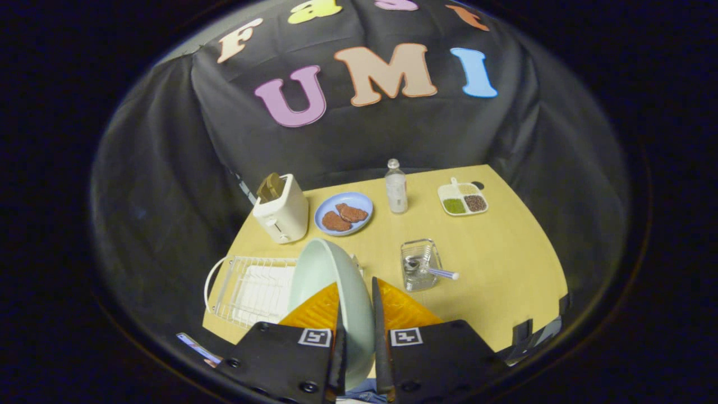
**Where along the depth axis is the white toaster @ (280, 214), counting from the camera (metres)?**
About 0.490 metres

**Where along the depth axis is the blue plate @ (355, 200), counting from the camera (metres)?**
About 0.655 metres

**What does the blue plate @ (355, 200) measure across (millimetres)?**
About 205 millimetres

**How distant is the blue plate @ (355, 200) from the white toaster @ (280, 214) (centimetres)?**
About 27.1 centimetres

